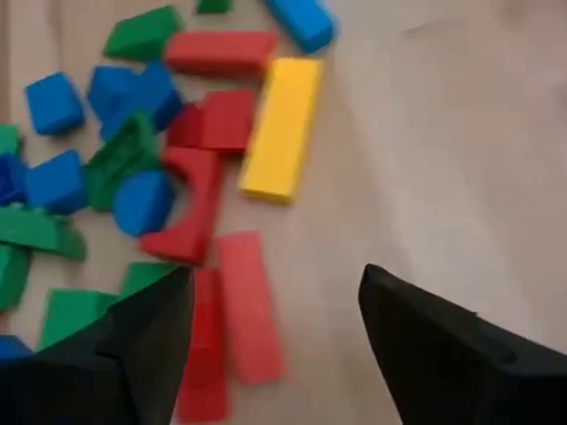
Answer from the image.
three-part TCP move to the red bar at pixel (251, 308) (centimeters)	0.8 to the left, then 6.0 down, then 7.3 forward
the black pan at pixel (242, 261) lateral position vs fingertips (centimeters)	can't see any black pan
